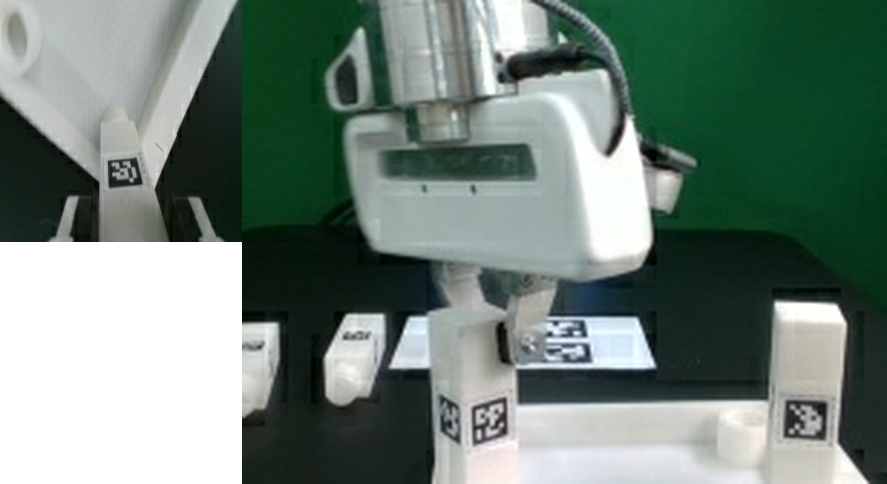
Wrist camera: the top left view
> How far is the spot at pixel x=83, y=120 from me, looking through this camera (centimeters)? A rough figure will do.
The depth is 18 cm.
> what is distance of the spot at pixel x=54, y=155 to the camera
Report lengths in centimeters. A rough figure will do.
That's 18 cm.
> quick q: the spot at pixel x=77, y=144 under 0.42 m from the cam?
yes
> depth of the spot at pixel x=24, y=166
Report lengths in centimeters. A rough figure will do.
18 cm, roughly.
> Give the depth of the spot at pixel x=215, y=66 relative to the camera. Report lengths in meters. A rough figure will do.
Looks like 0.19 m.
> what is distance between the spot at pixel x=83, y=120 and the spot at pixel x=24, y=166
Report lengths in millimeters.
That's roughly 69 mm.
